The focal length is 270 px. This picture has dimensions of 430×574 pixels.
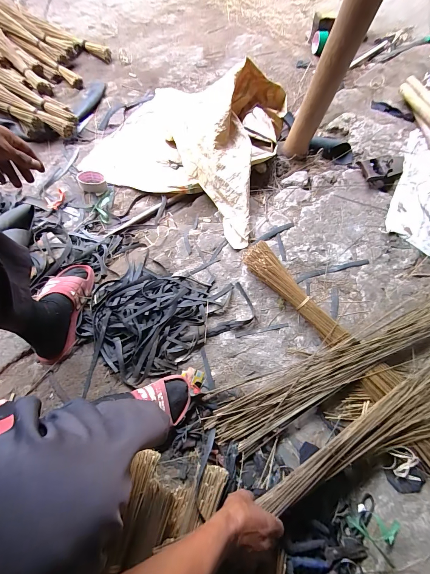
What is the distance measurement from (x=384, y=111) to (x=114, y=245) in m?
1.142

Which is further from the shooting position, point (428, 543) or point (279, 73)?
point (279, 73)

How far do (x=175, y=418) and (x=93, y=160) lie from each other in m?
0.941

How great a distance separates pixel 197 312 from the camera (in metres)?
0.722

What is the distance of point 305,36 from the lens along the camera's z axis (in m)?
1.368

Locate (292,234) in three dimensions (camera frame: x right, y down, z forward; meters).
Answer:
(0.229, -0.154, 0.809)

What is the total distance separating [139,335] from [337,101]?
117.4 cm

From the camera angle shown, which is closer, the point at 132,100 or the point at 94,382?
the point at 94,382

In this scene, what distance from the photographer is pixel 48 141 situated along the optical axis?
1055mm

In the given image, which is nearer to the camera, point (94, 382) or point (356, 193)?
point (94, 382)

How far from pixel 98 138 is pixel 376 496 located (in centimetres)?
138.6

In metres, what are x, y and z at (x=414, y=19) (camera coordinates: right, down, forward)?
(1.023, -1.372, 1.407)

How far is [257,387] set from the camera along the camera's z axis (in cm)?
66.1

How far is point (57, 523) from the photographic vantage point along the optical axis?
193 millimetres

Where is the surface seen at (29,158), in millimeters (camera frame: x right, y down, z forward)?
(-341, -236, 506)

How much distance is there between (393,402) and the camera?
0.621 m

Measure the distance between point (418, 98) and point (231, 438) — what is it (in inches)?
52.52

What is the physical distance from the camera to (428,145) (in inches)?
37.54

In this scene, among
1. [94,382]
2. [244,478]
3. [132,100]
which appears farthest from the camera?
[132,100]

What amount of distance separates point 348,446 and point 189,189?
0.815 metres

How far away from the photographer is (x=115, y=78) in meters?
1.222

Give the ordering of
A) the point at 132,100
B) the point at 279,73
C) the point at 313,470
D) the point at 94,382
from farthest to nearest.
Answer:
the point at 279,73 > the point at 132,100 > the point at 94,382 > the point at 313,470

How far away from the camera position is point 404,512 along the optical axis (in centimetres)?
58.5
